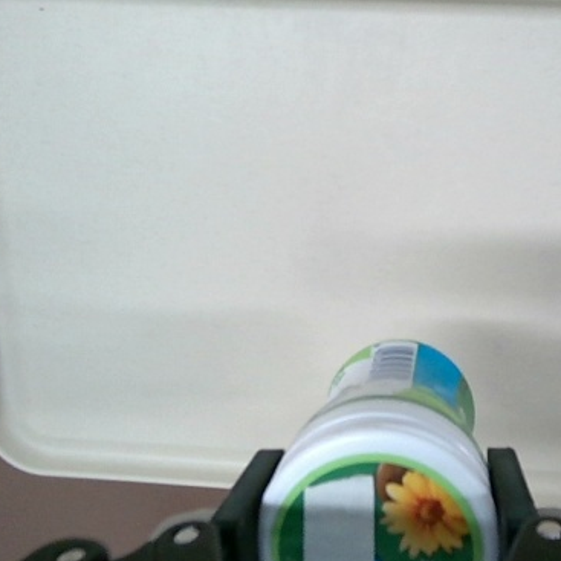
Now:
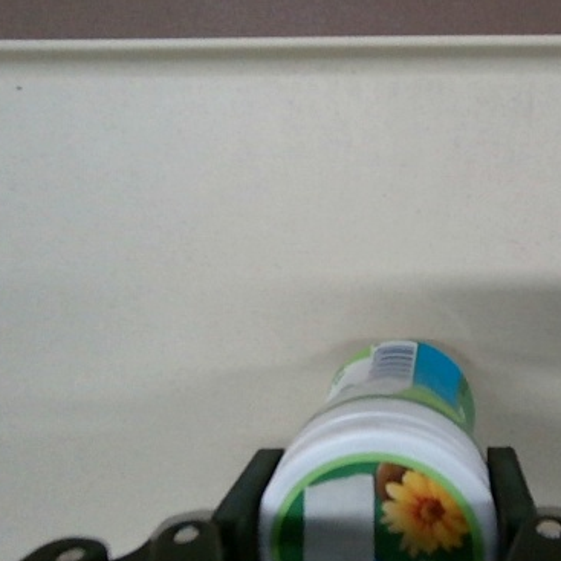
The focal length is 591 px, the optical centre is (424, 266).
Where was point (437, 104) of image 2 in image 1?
[339, 32]
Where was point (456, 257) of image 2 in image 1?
[351, 144]
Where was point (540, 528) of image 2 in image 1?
on the gripper
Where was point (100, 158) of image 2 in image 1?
[101, 63]
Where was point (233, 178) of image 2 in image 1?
[195, 81]
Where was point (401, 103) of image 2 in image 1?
[313, 30]
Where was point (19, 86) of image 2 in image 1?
[42, 8]
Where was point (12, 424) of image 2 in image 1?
[46, 252]
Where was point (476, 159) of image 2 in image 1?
[365, 73]
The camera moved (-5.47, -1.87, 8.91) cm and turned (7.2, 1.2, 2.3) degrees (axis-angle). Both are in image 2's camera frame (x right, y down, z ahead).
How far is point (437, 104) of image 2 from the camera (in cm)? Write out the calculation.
Same point in image 1: (339, 32)
Lens distortion: small
Corrected for the turn = (339, 32) rotated by (-7.2, -1.2, -2.3) degrees = (322, 117)
Shift in x = 322 - 437 = -115 px
Pixels from centre = 322 - 424 = -102 px
Depth = (focal length × move right - pixels from centre × move ahead) / shift = (591 × (-5.47) - (-102) × 8.91) / (-115) = (-3232.77 - (-908.82)) / (-115) = -2323.95 / (-115) = 20.2 cm
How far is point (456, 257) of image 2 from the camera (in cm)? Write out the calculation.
Same point in image 1: (351, 144)
Lens distortion: small
Corrected for the turn = (351, 144) rotated by (-7.2, -1.2, -2.3) degrees = (336, 223)
Shift in x = 336 - 456 = -120 px
Pixels from centre = 336 - 424 = -88 px
Depth = (focal length × move right - pixels from centre × move ahead) / shift = (591 × (-5.47) - (-88) × 8.91) / (-120) = (-3232.77 - (-784.08)) / (-120) = -2448.69 / (-120) = 20.4 cm
